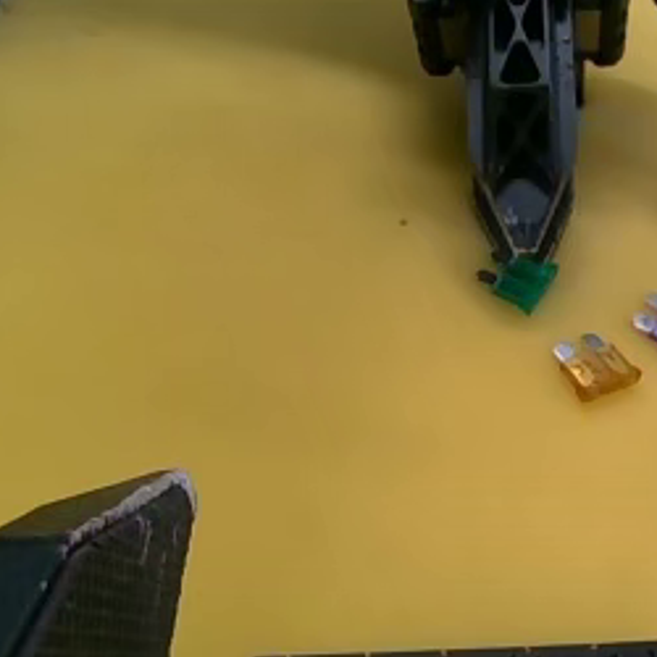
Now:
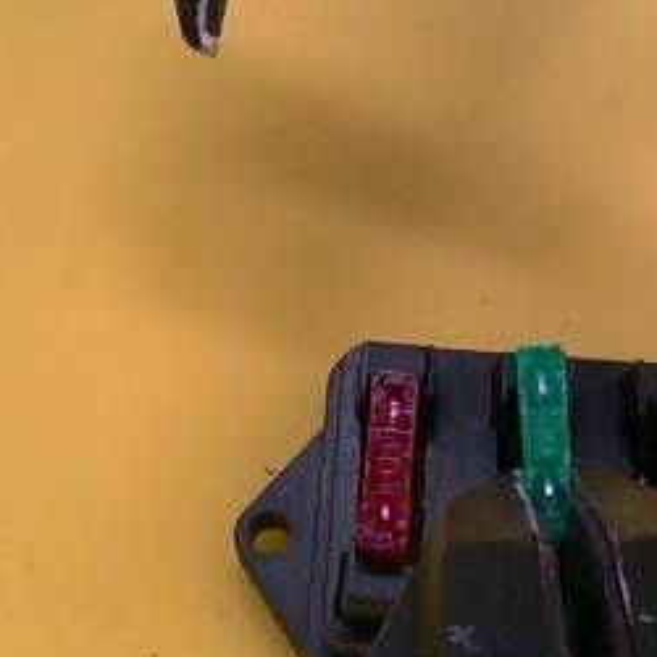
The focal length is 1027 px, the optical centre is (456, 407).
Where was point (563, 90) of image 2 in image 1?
[389, 443]
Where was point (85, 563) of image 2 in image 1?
out of view
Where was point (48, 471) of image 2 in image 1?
out of view
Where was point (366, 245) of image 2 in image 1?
[262, 573]
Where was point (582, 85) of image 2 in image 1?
[401, 438]
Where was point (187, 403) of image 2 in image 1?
out of view
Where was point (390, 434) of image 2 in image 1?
out of view
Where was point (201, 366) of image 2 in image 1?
out of view
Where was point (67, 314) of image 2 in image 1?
hidden
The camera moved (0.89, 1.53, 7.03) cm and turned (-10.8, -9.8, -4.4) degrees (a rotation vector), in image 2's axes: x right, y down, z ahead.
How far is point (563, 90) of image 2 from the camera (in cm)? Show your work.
In image 1: (389, 443)
Lens distortion: small
Without the rotation = (389, 443) rotated by (10.8, 9.8, 4.4) degrees = (571, 249)
Parallax in y = 249 - 90 = 159 px
Pixels from centre = 249 - 407 = -158 px
Depth = (focal length · move down - pixels from centre · move ahead) / parallax = (1027 · 1.53 - (-158) · 7.03) / 159 = (1571.31 - (-1110.74)) / 159 = 2682.05 / 159 = 16.9 cm
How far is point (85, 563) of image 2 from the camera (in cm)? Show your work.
In image 1: out of view, so can't triangulate
Estimated depth ≈ 12.7 cm
